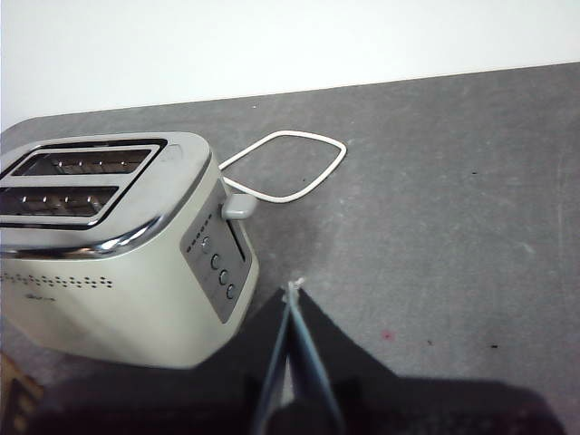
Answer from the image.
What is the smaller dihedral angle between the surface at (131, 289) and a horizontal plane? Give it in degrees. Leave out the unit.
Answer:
89
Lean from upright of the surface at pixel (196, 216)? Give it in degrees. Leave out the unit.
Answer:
2
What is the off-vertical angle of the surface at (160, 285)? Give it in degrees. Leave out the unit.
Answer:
0
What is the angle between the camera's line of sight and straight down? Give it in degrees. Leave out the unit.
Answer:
49
